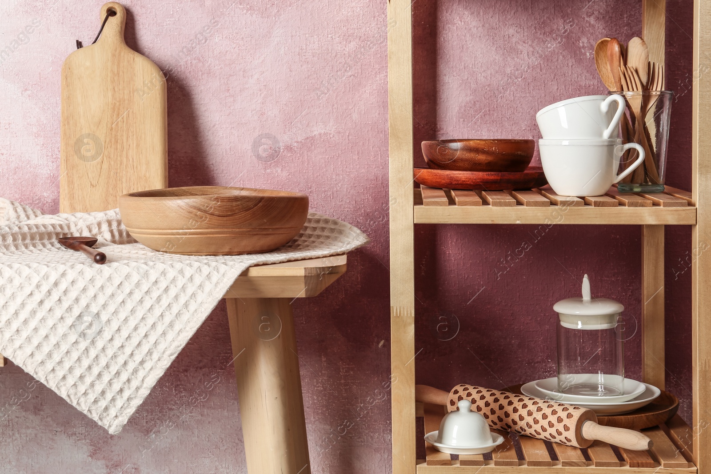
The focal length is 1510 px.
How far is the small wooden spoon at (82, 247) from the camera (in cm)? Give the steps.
Opposite edges: (59, 238), (105, 262)
Actual span parallel to the image plane ≈ 7.9 cm
Span in pixels = √((105 − 59)² + (262 − 238)²) = 52 px
Distance = focal length × actual span / span in pixels = 1510 × 7.9 / 52 = 229.4 cm
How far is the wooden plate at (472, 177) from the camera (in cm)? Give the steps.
Opposite edges: (413, 180), (545, 177)
Actual span parallel to the image plane ≈ 19.7 cm
Span in pixels = √((545 − 413)² + (180 − 177)²) = 132 px
Distance = focal length × actual span / span in pixels = 1510 × 19.7 / 132 = 225.4 cm
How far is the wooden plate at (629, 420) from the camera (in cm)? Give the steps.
Opposite edges: (502, 390), (676, 397)
Actual span parallel to the image plane ≈ 25.9 cm
Span in pixels = √((676 − 502)² + (397 − 390)²) = 174 px
Distance = focal length × actual span / span in pixels = 1510 × 25.9 / 174 = 224.8 cm
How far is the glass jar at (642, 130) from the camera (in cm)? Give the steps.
Opposite edges: (641, 91), (641, 192)
Actual span parallel to the image plane ≈ 14.9 cm
Span in pixels = 192 − 91 = 101 px
Distance = focal length × actual span / span in pixels = 1510 × 14.9 / 101 = 222.8 cm
